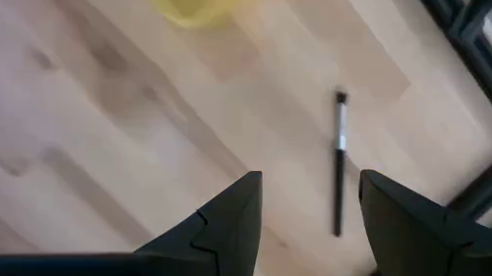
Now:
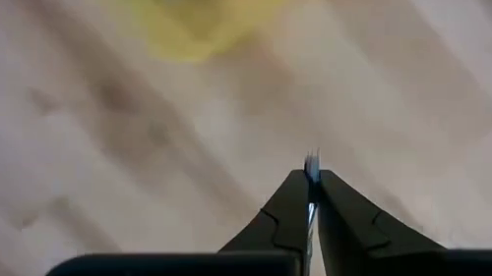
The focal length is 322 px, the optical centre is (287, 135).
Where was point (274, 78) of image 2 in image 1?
[245, 48]
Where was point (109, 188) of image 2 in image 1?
[101, 136]
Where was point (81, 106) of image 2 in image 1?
[78, 65]
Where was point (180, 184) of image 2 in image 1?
[165, 133]
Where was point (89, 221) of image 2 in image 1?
[80, 166]
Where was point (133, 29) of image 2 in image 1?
[129, 3]
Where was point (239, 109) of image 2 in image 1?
[217, 72]
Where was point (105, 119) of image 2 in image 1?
[101, 77]
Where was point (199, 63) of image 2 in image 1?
[185, 34]
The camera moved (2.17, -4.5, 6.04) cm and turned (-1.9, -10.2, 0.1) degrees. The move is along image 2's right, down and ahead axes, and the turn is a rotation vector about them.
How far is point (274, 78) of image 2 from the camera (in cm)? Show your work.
In image 1: (245, 48)
Lens distortion: small
Without the rotation = (245, 48) rotated by (1.9, 10.2, -0.1) degrees = (302, 37)
Shift in y = 37 - 78 = -41 px
Pixels from centre = 37 - 135 = -98 px
Depth = (focal length * move down - pixels from centre * move ahead) / shift = (322 * (-4.5) - (-98) * 6.04) / (-41) = (-1449 - (-591.92)) / (-41) = -857.08 / (-41) = 20.9 cm
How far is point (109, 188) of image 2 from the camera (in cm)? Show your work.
In image 1: (101, 136)
Lens distortion: small
Without the rotation = (101, 136) rotated by (1.9, 10.2, -0.1) degrees = (171, 126)
Shift in x = 171 - 109 = 62 px
Pixels from centre = 171 - 287 = -116 px
Depth = (focal length * move right - pixels from centre * move ahead) / shift = (322 * 2.17 - (-116) * 6.04) / 62 = (698.74 - (-700.64)) / 62 = 1399.38 / 62 = 22.6 cm
